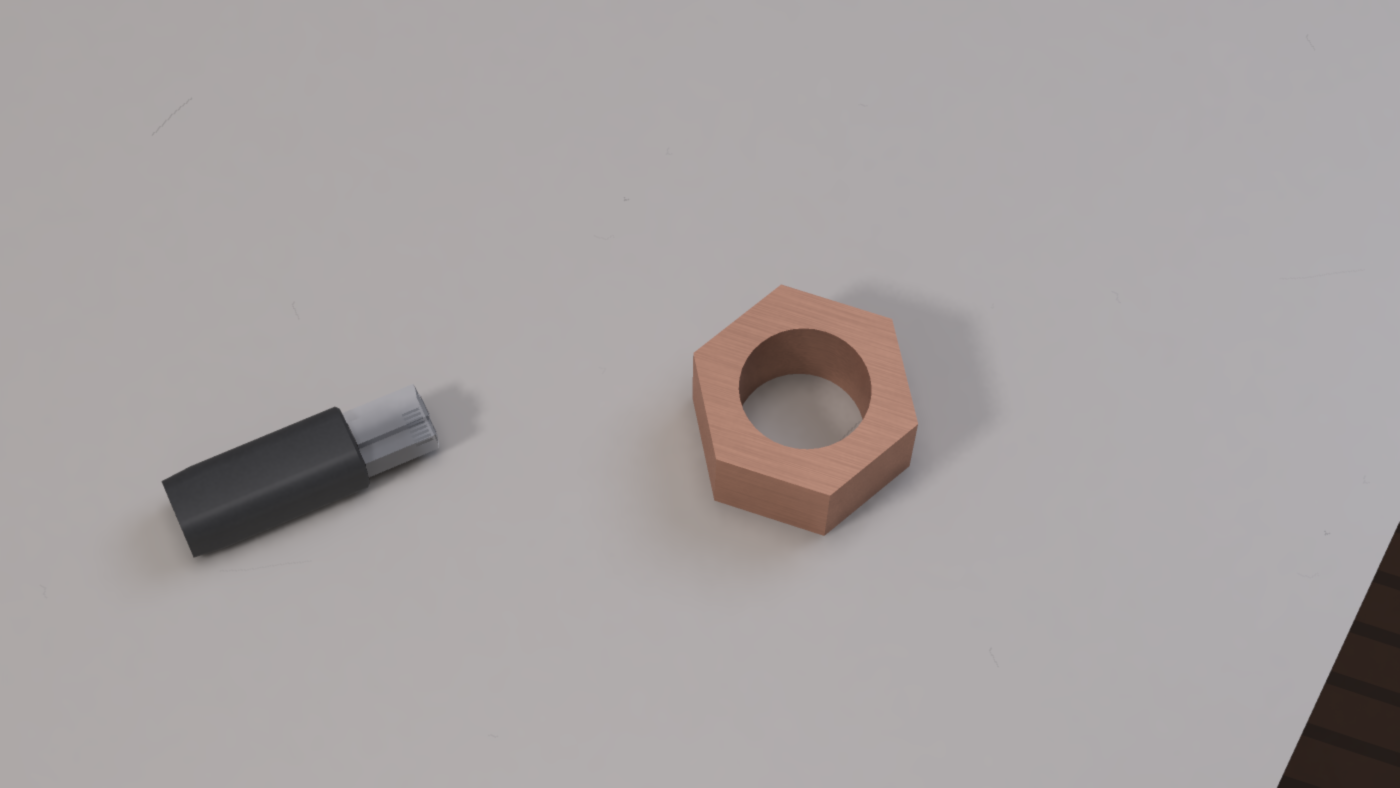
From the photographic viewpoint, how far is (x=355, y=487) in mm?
538

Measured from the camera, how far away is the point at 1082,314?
0.562 m

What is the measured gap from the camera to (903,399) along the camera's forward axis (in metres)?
0.531

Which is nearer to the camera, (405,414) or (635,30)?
(405,414)

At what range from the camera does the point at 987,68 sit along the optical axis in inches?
23.03

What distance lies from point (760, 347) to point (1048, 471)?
62mm

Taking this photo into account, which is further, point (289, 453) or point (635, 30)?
point (635, 30)

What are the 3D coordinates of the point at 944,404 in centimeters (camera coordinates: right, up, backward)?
(4.8, -0.2, -55.3)

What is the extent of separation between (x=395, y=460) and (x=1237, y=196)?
17.8 cm

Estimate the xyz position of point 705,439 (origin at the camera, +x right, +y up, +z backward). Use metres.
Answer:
(0.001, -0.009, -0.540)

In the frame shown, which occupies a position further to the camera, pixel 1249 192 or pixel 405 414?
pixel 1249 192

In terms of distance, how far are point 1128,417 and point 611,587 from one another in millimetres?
107

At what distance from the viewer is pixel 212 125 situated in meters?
0.577

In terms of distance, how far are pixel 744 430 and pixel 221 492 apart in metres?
0.098

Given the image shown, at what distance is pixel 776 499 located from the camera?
0.533m

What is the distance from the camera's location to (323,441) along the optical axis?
533mm

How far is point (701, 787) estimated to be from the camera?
521mm
